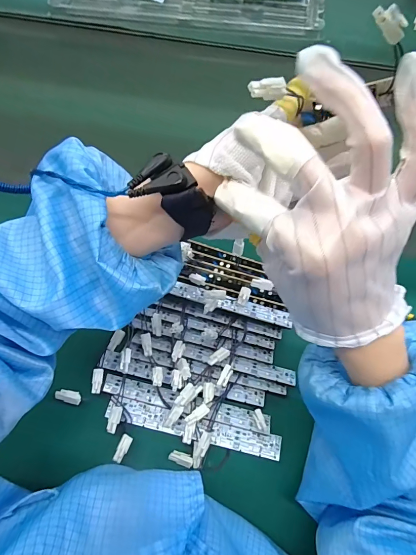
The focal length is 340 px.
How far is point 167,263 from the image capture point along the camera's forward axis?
0.272 metres

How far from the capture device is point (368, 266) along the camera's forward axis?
0.177 metres

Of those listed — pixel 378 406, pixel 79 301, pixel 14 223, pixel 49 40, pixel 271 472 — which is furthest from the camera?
pixel 49 40

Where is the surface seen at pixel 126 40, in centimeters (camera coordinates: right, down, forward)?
(-16.8, -49.0, 70.4)

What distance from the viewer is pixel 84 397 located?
0.364 m

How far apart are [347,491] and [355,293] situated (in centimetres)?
18.7

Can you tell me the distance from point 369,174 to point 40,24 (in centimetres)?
82.8

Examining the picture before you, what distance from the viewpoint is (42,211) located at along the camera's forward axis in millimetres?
229

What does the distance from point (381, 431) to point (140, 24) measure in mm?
826

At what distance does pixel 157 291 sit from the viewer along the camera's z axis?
0.245 m

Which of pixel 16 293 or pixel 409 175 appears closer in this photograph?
pixel 409 175

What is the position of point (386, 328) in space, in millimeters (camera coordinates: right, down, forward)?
(109, 31, 207)

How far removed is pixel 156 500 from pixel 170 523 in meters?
0.019

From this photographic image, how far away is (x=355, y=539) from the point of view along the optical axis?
26.7 centimetres

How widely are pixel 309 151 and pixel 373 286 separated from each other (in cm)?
8.4

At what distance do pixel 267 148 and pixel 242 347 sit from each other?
275mm

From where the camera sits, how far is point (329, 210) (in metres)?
0.165

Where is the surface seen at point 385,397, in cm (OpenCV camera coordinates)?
(10.9, 7.4, 20.8)

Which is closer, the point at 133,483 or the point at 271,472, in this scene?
the point at 133,483

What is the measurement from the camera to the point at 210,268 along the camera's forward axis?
43.9cm

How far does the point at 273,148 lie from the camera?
16.8cm

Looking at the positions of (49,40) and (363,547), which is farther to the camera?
(49,40)

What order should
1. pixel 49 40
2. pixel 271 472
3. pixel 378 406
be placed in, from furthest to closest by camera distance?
pixel 49 40 > pixel 271 472 > pixel 378 406
